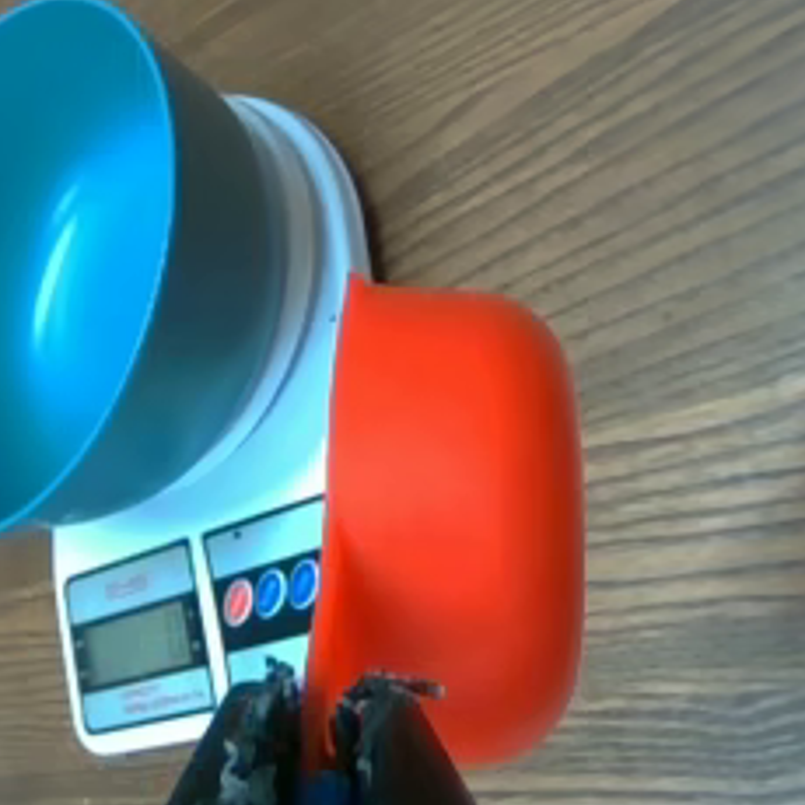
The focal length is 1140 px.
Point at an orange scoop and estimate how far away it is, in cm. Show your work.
Location: (453, 460)
Edge pixels: (328, 518), (582, 542)
Size in pixels = √((582 − 328)² + (542 − 518)²) = 255 px
Real size ≈ 3.0 cm
Distance = focal length × real size / size in pixels = 1140 × 3.0 / 255 = 13.4 cm
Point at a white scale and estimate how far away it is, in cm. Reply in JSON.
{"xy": [190, 575], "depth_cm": 37.5}
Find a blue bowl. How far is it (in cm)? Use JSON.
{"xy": [64, 302], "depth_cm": 41.6}
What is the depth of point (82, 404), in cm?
40.2
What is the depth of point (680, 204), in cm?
31.4
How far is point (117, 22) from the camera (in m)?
0.332
